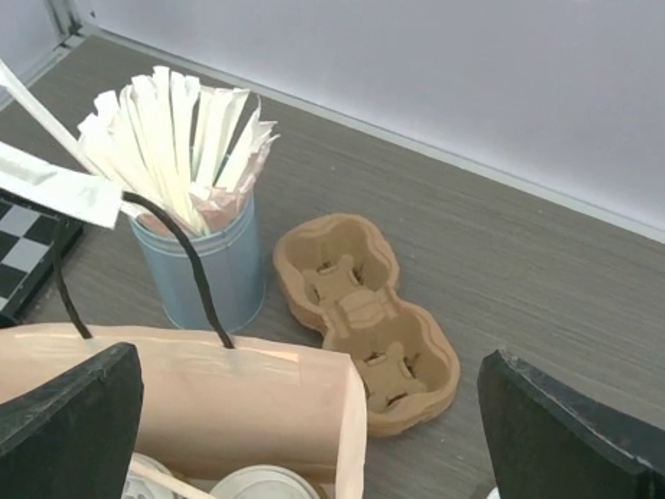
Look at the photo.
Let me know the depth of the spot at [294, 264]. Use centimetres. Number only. 60.8
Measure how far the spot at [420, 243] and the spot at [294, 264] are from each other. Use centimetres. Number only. 15.8
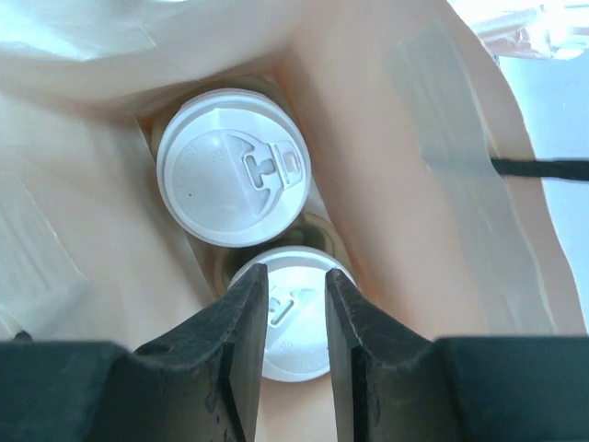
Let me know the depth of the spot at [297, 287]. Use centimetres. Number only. 22.4
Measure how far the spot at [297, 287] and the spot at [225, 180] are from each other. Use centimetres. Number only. 7.2
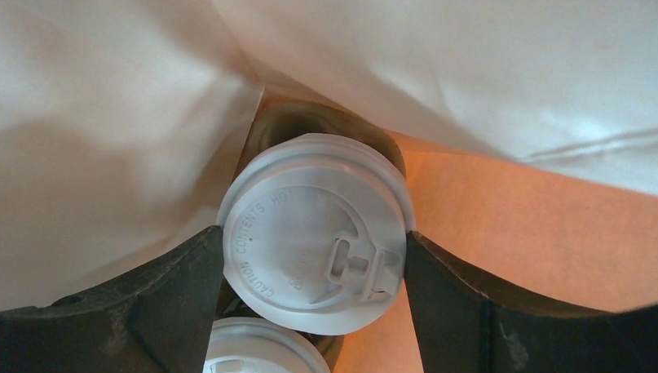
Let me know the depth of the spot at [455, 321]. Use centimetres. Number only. 9.1
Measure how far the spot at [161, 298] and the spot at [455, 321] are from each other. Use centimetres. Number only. 7.5
